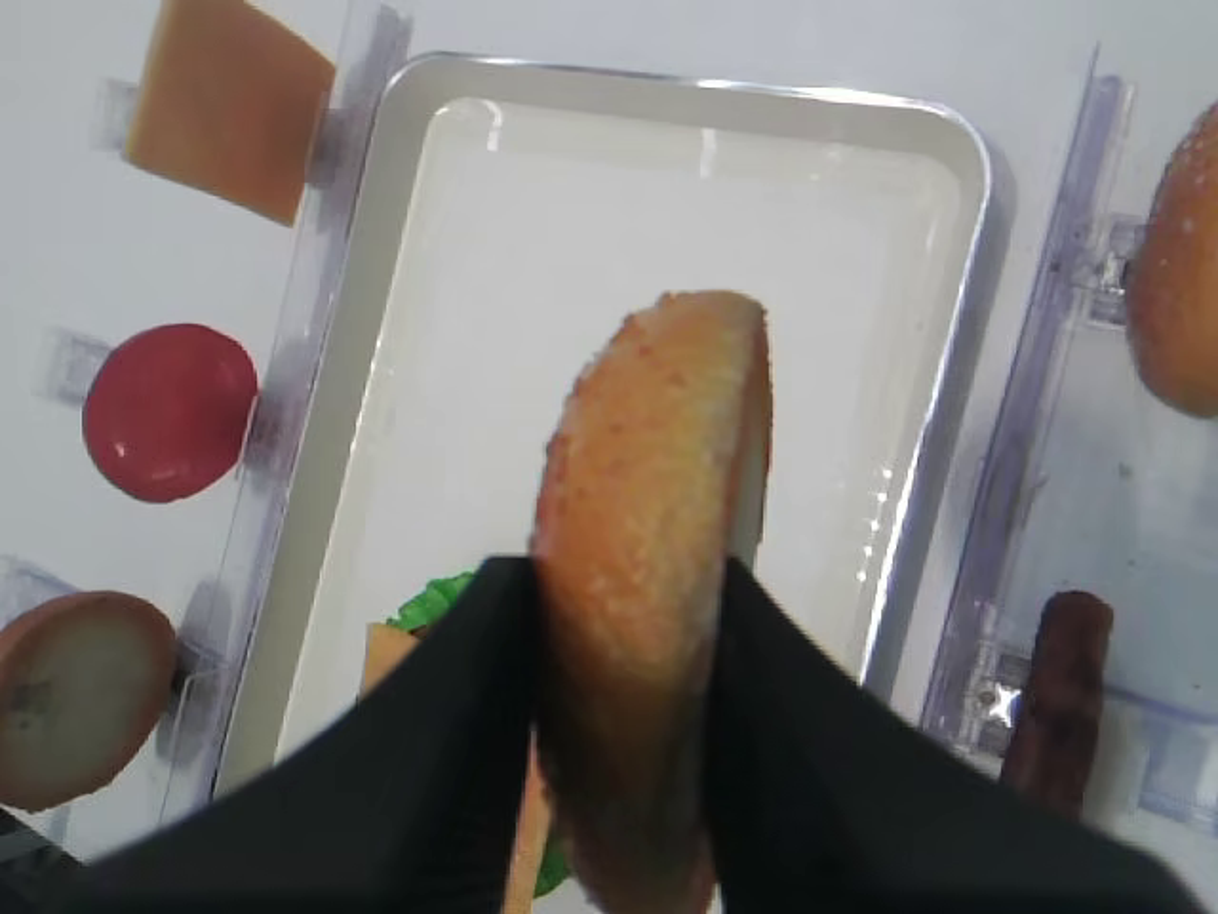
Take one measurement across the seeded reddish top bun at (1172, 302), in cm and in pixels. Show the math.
Real span: about 6.7 cm
Edge pixels: (1172, 155), (1172, 404)
Apparent span = 404 - 155 = 249 px
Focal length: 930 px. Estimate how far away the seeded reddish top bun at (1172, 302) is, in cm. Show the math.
Distance from the camera = focal length * real span / apparent span = 930 * 6.7 / 249 = 25.0 cm
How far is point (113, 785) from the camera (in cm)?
47.2
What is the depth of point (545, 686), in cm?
11.0
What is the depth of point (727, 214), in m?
0.363
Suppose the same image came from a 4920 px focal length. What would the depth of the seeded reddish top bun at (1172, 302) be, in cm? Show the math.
Distance from the camera = focal length * real span / apparent span = 4920 * 6.7 / 249 = 132.4 cm
